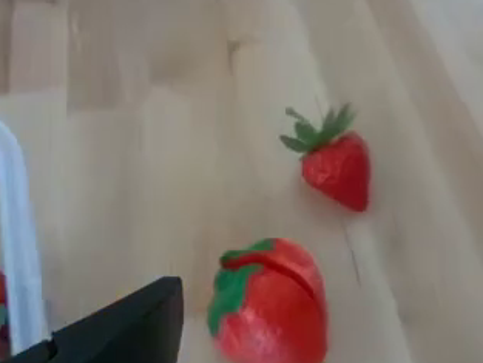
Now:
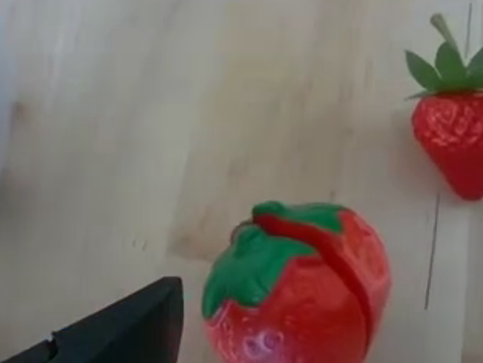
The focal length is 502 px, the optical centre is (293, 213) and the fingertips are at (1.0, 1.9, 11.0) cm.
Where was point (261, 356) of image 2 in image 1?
[256, 346]
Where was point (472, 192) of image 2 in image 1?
[359, 205]
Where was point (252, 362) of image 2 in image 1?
[252, 352]
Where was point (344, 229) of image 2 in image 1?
[276, 247]
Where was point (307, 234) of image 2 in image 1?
[256, 258]
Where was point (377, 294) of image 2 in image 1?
[312, 279]
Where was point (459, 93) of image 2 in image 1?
[320, 147]
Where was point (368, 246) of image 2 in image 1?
[296, 253]
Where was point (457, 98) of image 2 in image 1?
[320, 150]
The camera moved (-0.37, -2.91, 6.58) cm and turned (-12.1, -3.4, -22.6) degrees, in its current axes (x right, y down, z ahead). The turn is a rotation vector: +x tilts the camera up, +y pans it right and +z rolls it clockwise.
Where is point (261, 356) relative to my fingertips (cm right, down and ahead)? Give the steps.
In image 1: (256, 346)
Lens distortion: small
With the camera's turn undone = (256, 346) rotated by (12.1, 3.4, 22.6) degrees = (260, 222)
Parallax in y = 222 - 356 = -134 px
Pixels from centre = 222 - 213 = 9 px
Depth = (focal length * move down - pixels from centre * move ahead) / parallax = (502 * (-2.91) - 9 * 6.58) / (-134) = (-1460.82 - 59.22) / (-134) = -1520.04 / (-134) = 11.3 cm
Right of the camera = (x - centre x) * depth / focal length = (261 - 293) * 11.3 / 502 = -0.7 cm
Down from the camera = (y - centre y) * depth / focal length = (356 - 213) * 11.3 / 502 = 3.2 cm
From the fingertips = (right, down, depth) - fingertips = (-0.7, 3.2, 11.3) - (1.0, 1.9, 11.0) = (-1.7, 1.3, 0.3) cm
Would the fingertips close on that exact spot? maybe
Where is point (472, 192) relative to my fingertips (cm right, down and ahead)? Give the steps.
In image 1: (359, 205)
Lens distortion: small
With the camera's turn undone = (359, 205) rotated by (12.1, 3.4, 22.6) degrees = (410, 132)
Parallax in x = 410 - 472 = -62 px
Pixels from centre = 410 - 293 = 117 px
Depth = (focal length * move right - pixels from centre * move ahead) / parallax = (502 * (-0.37) - 117 * 6.58) / (-62) = (-185.74 - 769.86) / (-62) = -955.6 / (-62) = 15.4 cm
Right of the camera = (x - centre x) * depth / focal length = (472 - 293) * 15.4 / 502 = 5.5 cm
Down from the camera = (y - centre y) * depth / focal length = (192 - 213) * 15.4 / 502 = -0.6 cm
From the fingertips = (right, down, depth) - fingertips = (5.5, -0.6, 15.4) - (1.0, 1.9, 11.0) = (4.5, -2.5, 4.4) cm
Would the fingertips close on that exact spot? no
